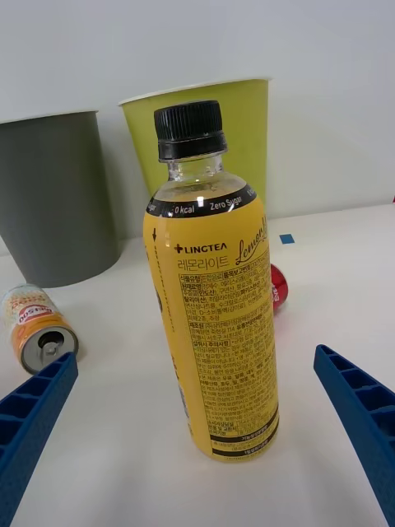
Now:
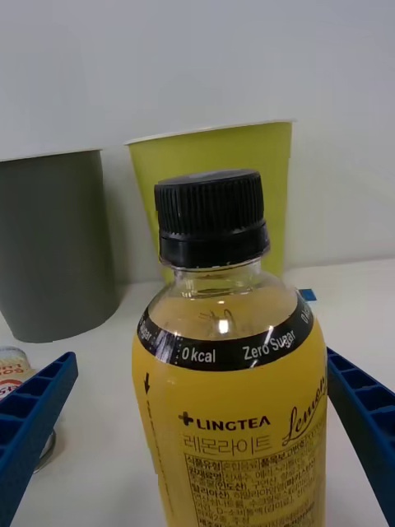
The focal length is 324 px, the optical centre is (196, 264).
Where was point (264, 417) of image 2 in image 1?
[223, 243]
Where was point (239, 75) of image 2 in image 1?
[220, 36]
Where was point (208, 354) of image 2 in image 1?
[190, 208]
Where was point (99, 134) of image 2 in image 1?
[93, 97]
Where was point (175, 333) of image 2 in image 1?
[170, 201]
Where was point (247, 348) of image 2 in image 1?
[212, 204]
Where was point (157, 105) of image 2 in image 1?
[146, 67]
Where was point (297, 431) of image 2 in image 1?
[244, 257]
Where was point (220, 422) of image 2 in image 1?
[198, 247]
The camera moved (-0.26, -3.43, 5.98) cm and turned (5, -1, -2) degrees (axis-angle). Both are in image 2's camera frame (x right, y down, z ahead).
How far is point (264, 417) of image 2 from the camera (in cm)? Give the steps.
Same point in image 1: (223, 243)
Lens distortion: small
Without the rotation = (223, 243) rotated by (-5, 1, 2) degrees = (229, 272)
Disparity in y = 272 - 417 = -145 px
Pixels from centre = 272 - 264 = 8 px
Depth = (focal length * move down - pixels from centre * move ahead) / disparity = (324 * (-3.43) - 8 * 5.98) / (-145) = (-1111.32 - 47.84) / (-145) = -1159.16 / (-145) = 8.0 cm
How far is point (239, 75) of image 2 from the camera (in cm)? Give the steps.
Same point in image 1: (220, 36)
Lens distortion: small
Without the rotation = (220, 36) rotated by (-5, 1, 2) degrees = (231, 77)
Disparity in x = 231 - 239 = -8 px, too small to triangulate
Estimated depth: about 44.0 cm
